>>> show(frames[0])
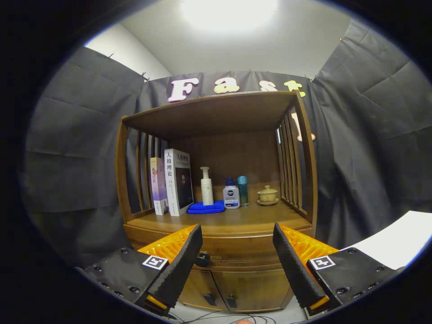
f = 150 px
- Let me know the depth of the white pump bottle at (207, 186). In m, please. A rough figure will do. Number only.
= 0.58
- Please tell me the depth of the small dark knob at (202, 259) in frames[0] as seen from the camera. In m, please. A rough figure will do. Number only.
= 0.27
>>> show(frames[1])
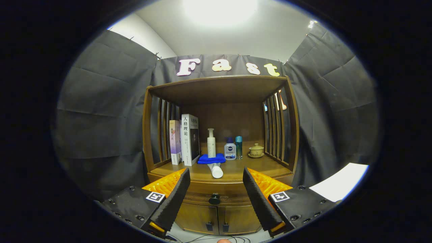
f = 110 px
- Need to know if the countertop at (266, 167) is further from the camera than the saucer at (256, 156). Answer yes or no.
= no
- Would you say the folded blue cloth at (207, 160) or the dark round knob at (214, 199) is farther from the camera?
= folded blue cloth
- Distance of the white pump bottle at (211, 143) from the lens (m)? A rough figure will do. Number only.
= 0.57
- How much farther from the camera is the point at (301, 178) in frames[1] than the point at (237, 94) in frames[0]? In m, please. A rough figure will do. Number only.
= 0.40
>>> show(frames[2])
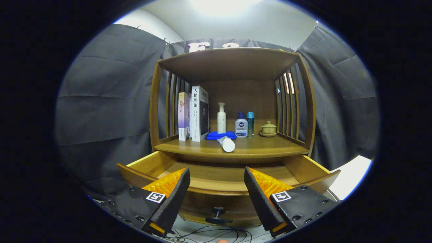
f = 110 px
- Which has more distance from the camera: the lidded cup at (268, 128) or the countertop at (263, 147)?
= lidded cup
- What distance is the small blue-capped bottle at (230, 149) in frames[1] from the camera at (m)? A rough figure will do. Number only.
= 0.54
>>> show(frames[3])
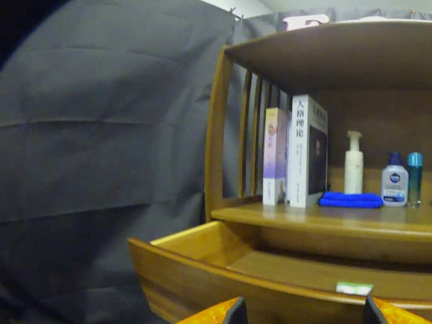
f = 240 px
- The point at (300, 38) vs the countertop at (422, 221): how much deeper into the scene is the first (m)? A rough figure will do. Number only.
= 0.14
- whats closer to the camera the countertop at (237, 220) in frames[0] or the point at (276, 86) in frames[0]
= countertop at (237, 220) in frames[0]
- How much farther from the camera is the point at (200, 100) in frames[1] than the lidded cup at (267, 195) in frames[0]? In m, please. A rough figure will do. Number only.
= 0.08
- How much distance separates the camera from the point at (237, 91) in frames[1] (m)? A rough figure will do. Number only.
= 0.47
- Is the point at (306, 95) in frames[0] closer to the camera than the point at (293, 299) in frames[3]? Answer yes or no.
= no
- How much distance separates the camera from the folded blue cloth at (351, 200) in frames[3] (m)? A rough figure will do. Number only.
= 0.42
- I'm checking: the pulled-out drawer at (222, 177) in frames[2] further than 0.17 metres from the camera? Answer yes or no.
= yes
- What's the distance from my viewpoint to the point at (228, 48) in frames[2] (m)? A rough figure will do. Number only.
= 0.30
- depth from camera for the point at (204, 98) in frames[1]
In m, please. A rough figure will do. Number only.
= 0.57
